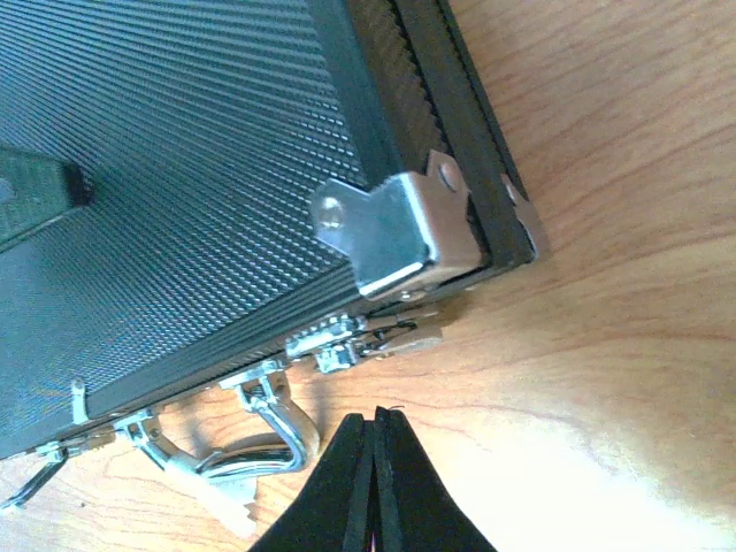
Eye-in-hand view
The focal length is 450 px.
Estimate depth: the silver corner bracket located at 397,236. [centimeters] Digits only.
7.1
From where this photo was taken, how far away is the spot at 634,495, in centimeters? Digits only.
10.7
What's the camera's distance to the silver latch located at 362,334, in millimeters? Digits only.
102
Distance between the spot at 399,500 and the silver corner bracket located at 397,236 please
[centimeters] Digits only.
3.8
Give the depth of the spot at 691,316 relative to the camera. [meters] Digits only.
0.099
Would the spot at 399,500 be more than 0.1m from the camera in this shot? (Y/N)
N
